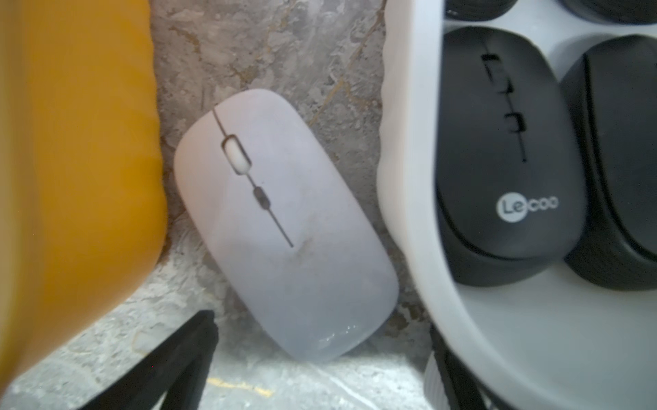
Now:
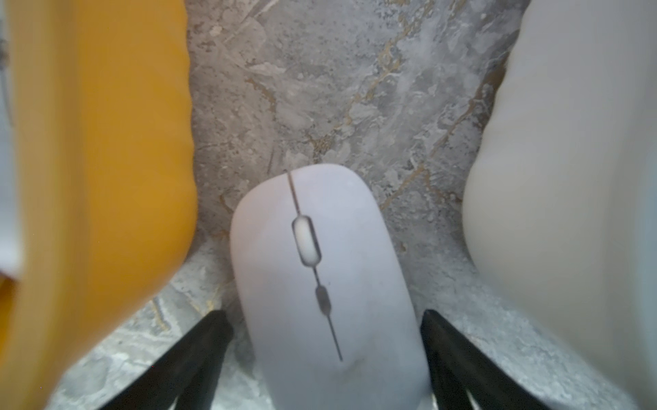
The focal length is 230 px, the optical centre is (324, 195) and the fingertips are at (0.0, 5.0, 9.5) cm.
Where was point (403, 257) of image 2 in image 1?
[338, 165]
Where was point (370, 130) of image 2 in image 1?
[289, 54]
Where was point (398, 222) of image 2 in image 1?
[328, 134]
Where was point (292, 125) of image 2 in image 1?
[217, 62]
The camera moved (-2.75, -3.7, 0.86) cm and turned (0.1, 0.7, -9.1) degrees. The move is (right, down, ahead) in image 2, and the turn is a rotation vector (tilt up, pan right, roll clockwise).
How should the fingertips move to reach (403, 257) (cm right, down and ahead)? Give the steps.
Same point in image 1: (338, 165)
Lens distortion: small
Without the rotation = (338, 165) rotated by (-0.1, -0.7, 9.1) degrees = (340, 168)
Shift in y = 168 − 257 = -89 px
Pixels from centre = 168 − 195 = -27 px
Depth = (focal length × move down − pixels from centre × move ahead) / shift = (230 × (-3.7) − (-27) × 0.86) / (-89) = (-851 − (-23.22)) / (-89) = -827.78 / (-89) = 9.3 cm
Right of the camera ≈ 3.2 cm
Down from the camera ≈ 2.3 cm
From the fingertips = (right, down, depth) − fingertips = (3.2, 2.3, 9.3) − (0.0, 5.0, 9.5) = (3.2, -2.7, -0.2) cm
Is that point where the fingertips would close? no
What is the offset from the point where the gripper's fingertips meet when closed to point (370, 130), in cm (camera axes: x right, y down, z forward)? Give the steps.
Same point in image 1: (289, 54)
Lens distortion: small, but non-square pixels can throw off triangulation
Estimated depth ≈ 9.9 cm
Right of the camera ≈ 2.0 cm
Down from the camera ≈ -2.6 cm
From the fingertips = (right, down, depth) − fingertips = (2.0, -2.6, 9.9) − (0.0, 5.0, 9.5) = (2.0, -7.6, 0.4) cm
Is that point where the fingertips would close? no
